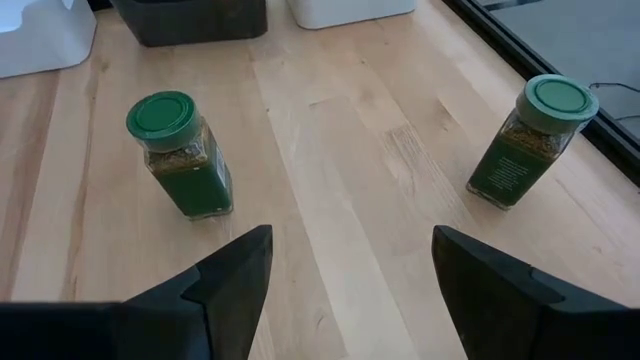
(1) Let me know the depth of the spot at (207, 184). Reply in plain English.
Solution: The spot at (207, 184) has a depth from the camera of 24.7 cm.
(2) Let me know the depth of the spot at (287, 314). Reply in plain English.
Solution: The spot at (287, 314) has a depth from the camera of 23.9 cm.
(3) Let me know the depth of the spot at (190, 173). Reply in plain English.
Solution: The spot at (190, 173) has a depth from the camera of 23.1 cm.
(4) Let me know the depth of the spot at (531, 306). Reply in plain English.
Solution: The spot at (531, 306) has a depth from the camera of 6.3 cm.
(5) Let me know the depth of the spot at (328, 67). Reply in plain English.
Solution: The spot at (328, 67) has a depth from the camera of 40.1 cm.
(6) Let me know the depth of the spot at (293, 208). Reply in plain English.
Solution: The spot at (293, 208) has a depth from the camera of 29.0 cm.
